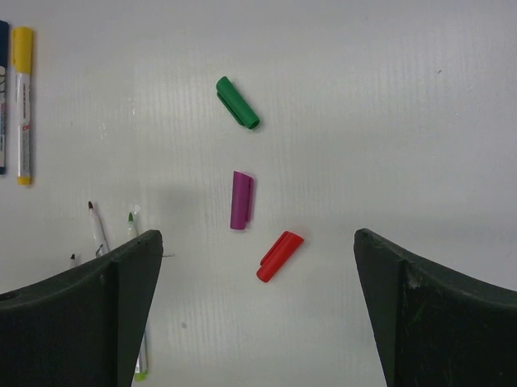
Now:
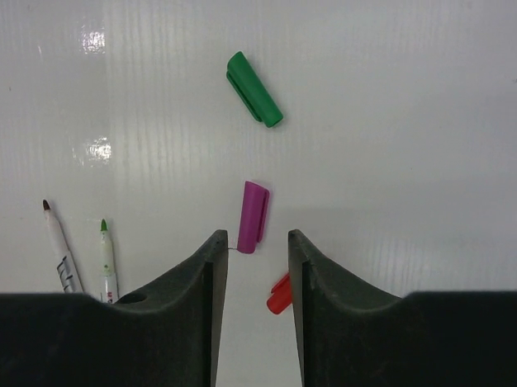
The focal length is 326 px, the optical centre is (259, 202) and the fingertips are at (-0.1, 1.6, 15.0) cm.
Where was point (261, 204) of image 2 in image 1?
[247, 189]
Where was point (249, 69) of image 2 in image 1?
[232, 88]
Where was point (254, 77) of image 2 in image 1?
[236, 93]
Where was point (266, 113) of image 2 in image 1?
[246, 118]
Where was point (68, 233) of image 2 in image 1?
[106, 227]
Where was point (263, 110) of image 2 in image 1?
[244, 116]
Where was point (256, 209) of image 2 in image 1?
[243, 193]
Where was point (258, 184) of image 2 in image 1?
[243, 173]
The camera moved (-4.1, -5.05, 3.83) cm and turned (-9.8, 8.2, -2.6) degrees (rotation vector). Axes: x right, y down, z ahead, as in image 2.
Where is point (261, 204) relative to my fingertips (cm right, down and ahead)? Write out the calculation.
In image 1: (247, 189)
Lens distortion: small
With the camera's turn undone = (247, 189) rotated by (9.8, -8.2, 2.6) degrees = (201, 130)
Parallax in y = 130 - 204 = -74 px
Pixels from centre = 130 - 202 = -72 px
Depth = (focal length * move down - pixels from centre * move ahead) / parallax = (326 * (-5.05) - (-72) * 3.83) / (-74) = (-1646.3 - (-275.76)) / (-74) = -1370.54 / (-74) = 18.5 cm
Right of the camera = (x - centre x) * depth / focal length = (261 - 259) * 18.5 / 326 = 0.1 cm
Down from the camera = (y - centre y) * depth / focal length = (204 - 202) * 18.5 / 326 = 0.1 cm
From the fingertips = (right, down, depth) - fingertips = (0.1, 0.1, 18.5) - (-0.1, 1.6, 15.0) = (0.2, -1.5, 3.5) cm
Between the fingers? no
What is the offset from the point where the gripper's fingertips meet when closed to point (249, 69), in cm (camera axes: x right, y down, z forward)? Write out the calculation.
In image 1: (232, 88)
Lens distortion: small
With the camera's turn undone = (232, 88) rotated by (9.8, -8.2, 2.6) degrees = (187, 15)
Parallax in x = 187 - 249 = -62 px
Pixels from centre = 187 - 259 = -72 px
Depth = (focal length * move right - pixels from centre * move ahead) / parallax = (326 * (-4.1) - (-72) * 3.83) / (-62) = (-1336.6 - (-275.76)) / (-62) = -1060.84 / (-62) = 17.1 cm
Right of the camera = (x - centre x) * depth / focal length = (249 - 259) * 17.1 / 326 = -0.5 cm
Down from the camera = (y - centre y) * depth / focal length = (69 - 202) * 17.1 / 326 = -7.0 cm
From the fingertips = (right, down, depth) - fingertips = (-0.5, -7.0, 17.1) - (-0.1, 1.6, 15.0) = (-0.4, -8.6, 2.1) cm
Between the fingers? no
